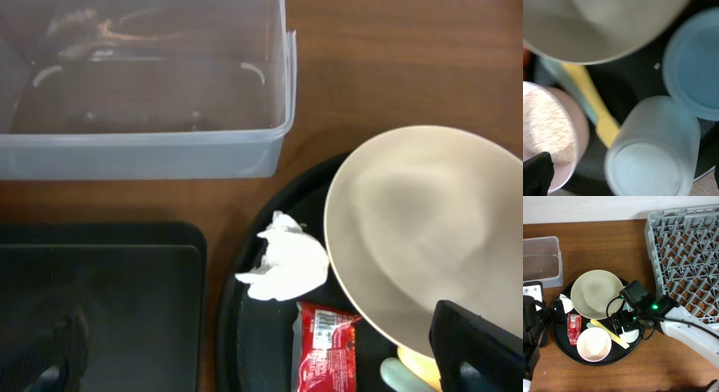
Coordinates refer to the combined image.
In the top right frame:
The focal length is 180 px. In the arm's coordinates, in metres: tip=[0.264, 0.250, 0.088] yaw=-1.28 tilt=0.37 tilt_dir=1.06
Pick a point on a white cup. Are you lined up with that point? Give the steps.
White cup: at (651, 147)
Where the gripper would land: (639, 152)
Error right in the picture ≈ 0.007 m
Error up in the picture ≈ 0.003 m
Picture right, in the arm's axes = (cos(yaw), sin(yaw)) = (cos(-1.28), sin(-1.28)) = (0.287, -0.958)
Picture up, in the arm's axes = (-sin(yaw), cos(yaw)) = (0.958, 0.287)
Move = error right · picture right + error up · picture up = 0.007 · (0.287, -0.958) + 0.003 · (0.958, 0.287) = (0.005, -0.006) m
Goal = tip + move = (0.264, 0.250) + (0.005, -0.006) = (0.269, 0.244) m
Length of the move = √(0.005² + (-0.006)²) = 0.008 m
Lined up (within 0.02 m)? 0.008 < 0.02, so yes
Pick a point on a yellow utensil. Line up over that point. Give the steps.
Yellow utensil: at (592, 98)
Where the gripper would land: (639, 152)
Error right in the picture ≈ -0.073 m
Error up in the picture ≈ 0.017 m
Picture right, in the arm's axes = (cos(yaw), sin(yaw)) = (cos(-1.28), sin(-1.28)) = (0.287, -0.958)
Picture up, in the arm's axes = (-sin(yaw), cos(yaw)) = (0.958, 0.287)
Move = error right · picture right + error up · picture up = -0.073 · (0.287, -0.958) + 0.017 · (0.958, 0.287) = (-0.005, 0.075) m
Goal = tip + move = (0.264, 0.250) + (-0.005, 0.075) = (0.259, 0.325) m
Length of the move = √((-0.005)² + 0.075²) = 0.075 m
Already lined up (within 0.02 m)? 0.075 ≥ 0.02, so no
